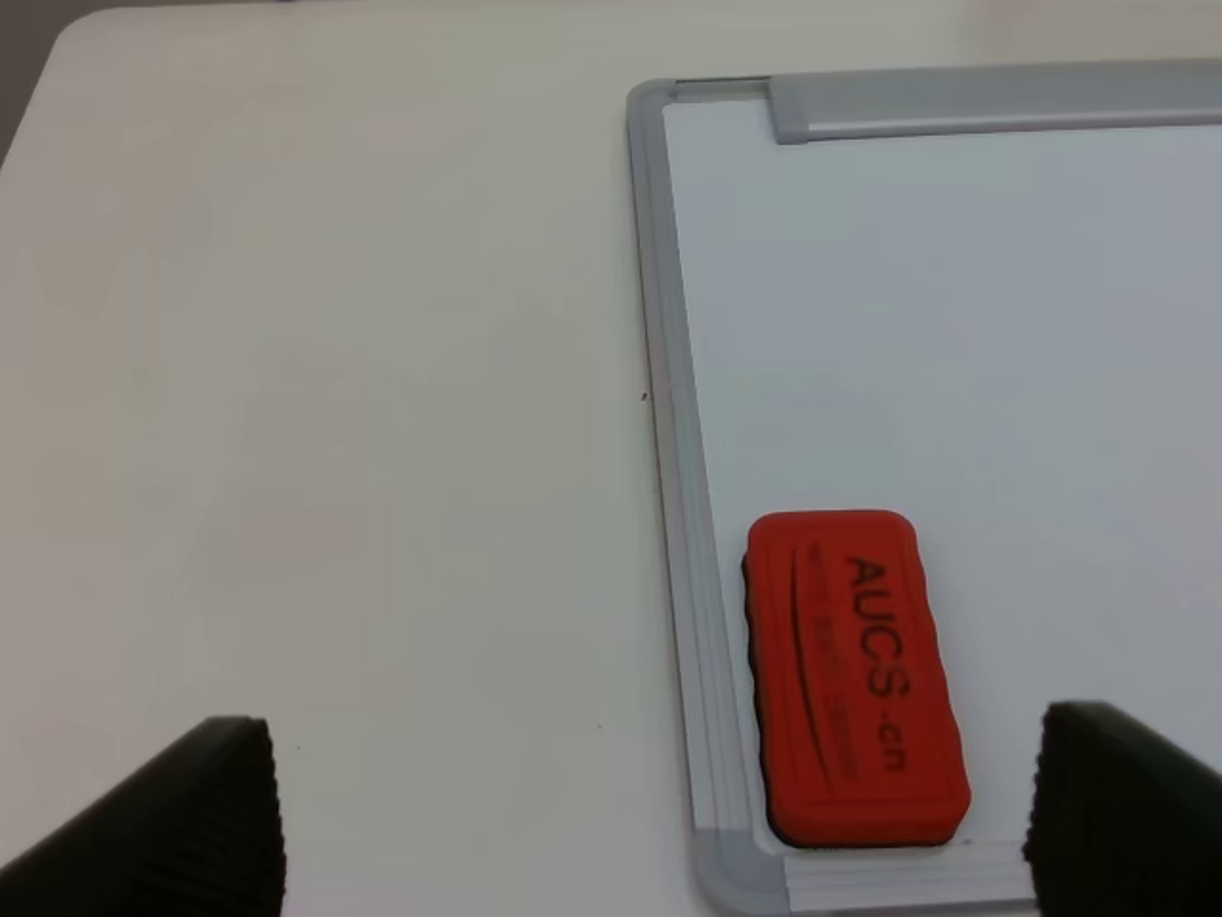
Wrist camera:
Question: Could you tell me the width of the eraser in cm? No need to be exact.
Answer: 6

Question: Longest side of the eraser — how long in cm? No need to be exact.
Answer: 11

Question: Give me the range from the camera to the eraser. I need it in cm. No need to be exact.
Answer: 35

